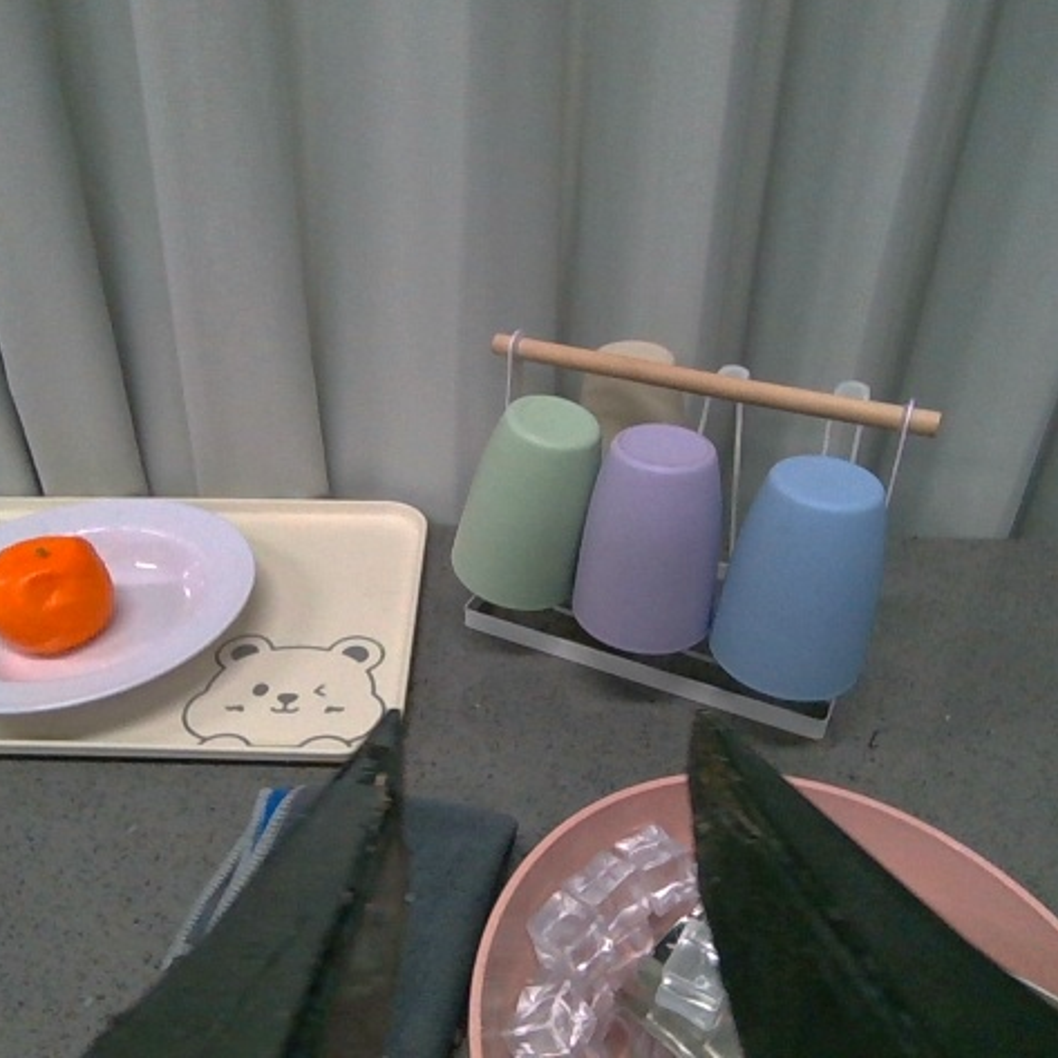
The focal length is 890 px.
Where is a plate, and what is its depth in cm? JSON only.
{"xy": [177, 560], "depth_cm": 62.9}
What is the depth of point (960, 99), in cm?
56.0
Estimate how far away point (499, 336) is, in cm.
55.9
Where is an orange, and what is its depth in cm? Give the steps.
Position in the image: (48, 593)
Edge pixels: (46, 535), (46, 654)
Apparent span = 654 - 535 = 119 px
Physical span: about 7.4 cm
Depth = focal length * physical span / apparent span = 890 * 7.4 / 119 = 55.3 cm
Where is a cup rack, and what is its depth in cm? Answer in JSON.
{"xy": [690, 676], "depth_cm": 52.2}
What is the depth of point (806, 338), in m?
0.640
